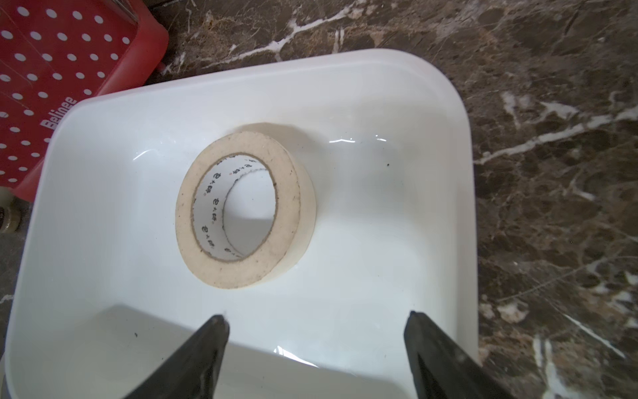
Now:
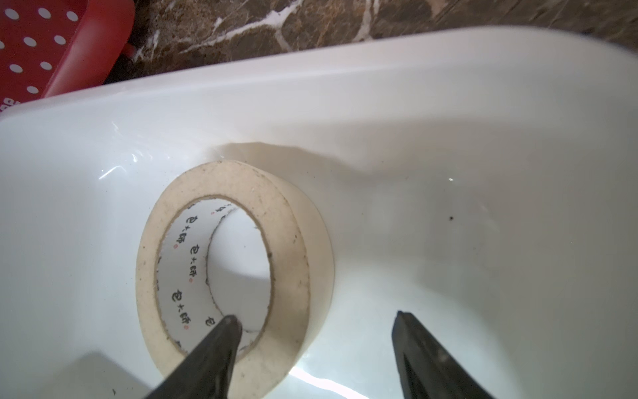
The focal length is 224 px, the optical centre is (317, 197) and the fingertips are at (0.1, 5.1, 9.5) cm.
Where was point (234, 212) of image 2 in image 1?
[245, 176]
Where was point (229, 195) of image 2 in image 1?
[247, 152]
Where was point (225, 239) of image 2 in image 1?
[238, 195]
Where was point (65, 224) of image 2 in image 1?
[105, 195]
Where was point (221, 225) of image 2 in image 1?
[234, 186]
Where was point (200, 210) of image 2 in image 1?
[224, 167]
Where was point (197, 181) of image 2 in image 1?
[224, 146]
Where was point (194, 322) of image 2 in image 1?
[216, 247]
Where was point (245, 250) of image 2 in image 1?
[252, 201]
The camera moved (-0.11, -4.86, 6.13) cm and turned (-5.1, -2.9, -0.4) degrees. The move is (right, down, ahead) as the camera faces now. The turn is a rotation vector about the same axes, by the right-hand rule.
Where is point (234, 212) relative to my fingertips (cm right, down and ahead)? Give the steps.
Match in image 1: (245, 176)
Lens distortion: small
Corrected for the turn = (245, 176) rotated by (5.1, 2.9, 0.4) degrees = (257, 156)
Disparity in y = 156 - 212 = -56 px
Pixels from centre = 156 - 197 = -41 px
Depth = (focal length × move down - pixels from centre × move ahead) / disparity = (224 × (-4.86) - (-41) × 6.13) / (-56) = (-1088.64 - (-251.33)) / (-56) = -837.31 / (-56) = 15.0 cm
Right of the camera = (x - centre x) × depth / focal length = (234 - 317) × 15.0 / 224 = -5.6 cm
Down from the camera = (y - centre y) × depth / focal length = (212 - 197) × 15.0 / 224 = 1.0 cm
Offset = (right, down, depth) - fingertips = (-5.6, 1.0, 15.0) - (0.1, 5.1, 9.5) = (-5.7, -4.1, 5.5) cm
Between the fingers? no
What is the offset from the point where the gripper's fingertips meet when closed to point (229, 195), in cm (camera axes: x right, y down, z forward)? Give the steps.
Match in image 1: (247, 152)
Lens distortion: small
Corrected for the turn = (247, 152) rotated by (5.1, 2.9, 0.4) degrees = (258, 131)
Disparity in y = 131 - 195 = -64 px
Pixels from centre = 131 - 197 = -66 px
Depth = (focal length × move down - pixels from centre × move ahead) / disparity = (224 × (-4.86) - (-66) × 6.13) / (-64) = (-1088.64 - (-404.58)) / (-64) = -684.06 / (-64) = 10.7 cm
Right of the camera = (x - centre x) × depth / focal length = (229 - 317) × 10.7 / 224 = -4.2 cm
Down from the camera = (y - centre y) × depth / focal length = (195 - 197) × 10.7 / 224 = -0.1 cm
Offset = (right, down, depth) - fingertips = (-4.2, -0.1, 10.7) - (0.1, 5.1, 9.5) = (-4.3, -5.2, 1.2) cm
Between the fingers? no
